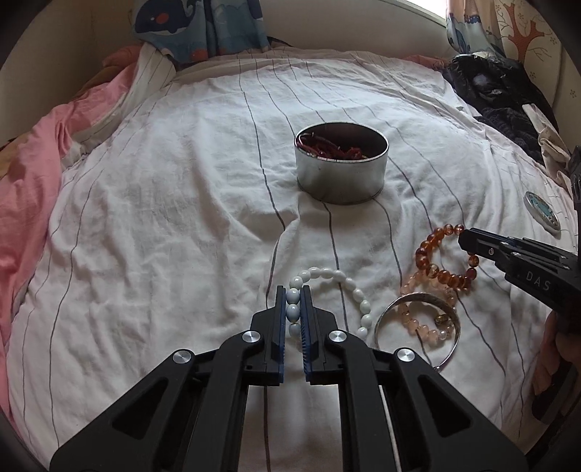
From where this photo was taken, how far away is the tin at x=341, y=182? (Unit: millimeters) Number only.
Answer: 194
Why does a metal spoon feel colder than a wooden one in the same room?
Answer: Metal conducts heat away from your hand faster than wood does.
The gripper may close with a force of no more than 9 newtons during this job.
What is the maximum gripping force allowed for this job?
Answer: The maximum gripping force allowed is 9 newtons.
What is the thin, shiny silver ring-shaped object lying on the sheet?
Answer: A bangle
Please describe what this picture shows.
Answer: Several pieces of beaded jewellery and a metal container sit on a white sheet with dark stripes, with black gripper jaws in the foreground and a hand at the right edge.
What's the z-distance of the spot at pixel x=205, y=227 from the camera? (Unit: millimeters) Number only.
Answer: 172
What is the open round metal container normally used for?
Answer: Holding small things
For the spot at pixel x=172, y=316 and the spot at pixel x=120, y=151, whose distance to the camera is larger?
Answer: spot at pixel x=120, y=151
